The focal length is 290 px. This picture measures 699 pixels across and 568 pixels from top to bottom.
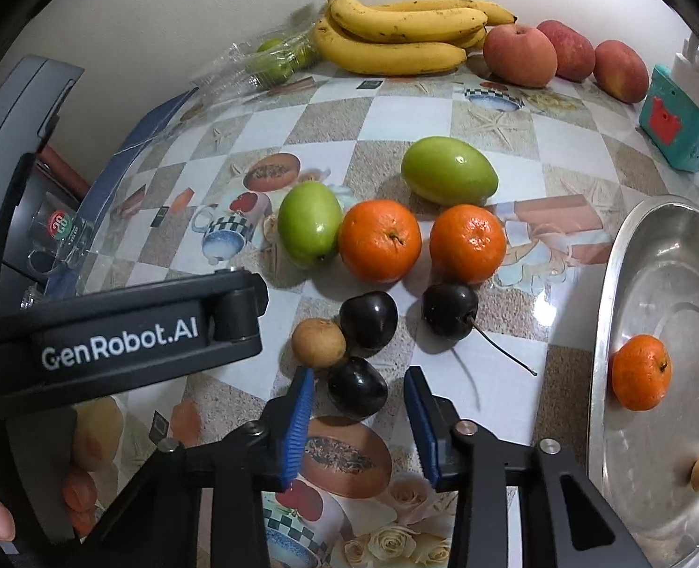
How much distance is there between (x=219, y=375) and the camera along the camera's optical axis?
154mm

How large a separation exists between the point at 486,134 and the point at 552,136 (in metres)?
0.056

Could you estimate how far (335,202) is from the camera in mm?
148

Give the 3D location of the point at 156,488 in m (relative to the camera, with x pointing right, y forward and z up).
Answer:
(-0.052, 0.048, -0.053)

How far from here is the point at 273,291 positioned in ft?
0.546

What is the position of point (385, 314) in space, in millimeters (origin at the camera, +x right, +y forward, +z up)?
(16, 124, -13)

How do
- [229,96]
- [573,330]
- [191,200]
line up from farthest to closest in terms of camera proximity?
[229,96] → [191,200] → [573,330]

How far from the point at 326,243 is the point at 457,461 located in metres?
0.108

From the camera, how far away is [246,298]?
0.207 feet

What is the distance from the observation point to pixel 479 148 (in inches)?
6.56

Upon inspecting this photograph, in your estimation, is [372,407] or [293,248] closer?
[372,407]

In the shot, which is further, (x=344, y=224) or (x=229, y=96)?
(x=229, y=96)

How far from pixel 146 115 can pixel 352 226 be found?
726mm

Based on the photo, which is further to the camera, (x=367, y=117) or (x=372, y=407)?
(x=367, y=117)

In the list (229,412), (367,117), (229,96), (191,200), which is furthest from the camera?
(229,96)

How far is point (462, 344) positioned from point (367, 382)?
0.050 m

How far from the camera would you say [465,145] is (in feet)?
0.434

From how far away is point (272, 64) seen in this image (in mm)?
253

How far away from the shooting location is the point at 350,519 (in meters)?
0.104

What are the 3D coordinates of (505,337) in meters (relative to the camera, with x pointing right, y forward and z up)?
(0.074, 0.121, -0.025)

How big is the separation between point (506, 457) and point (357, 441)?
0.249 ft

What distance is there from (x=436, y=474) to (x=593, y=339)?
0.373 ft

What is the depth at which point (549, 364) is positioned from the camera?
109mm
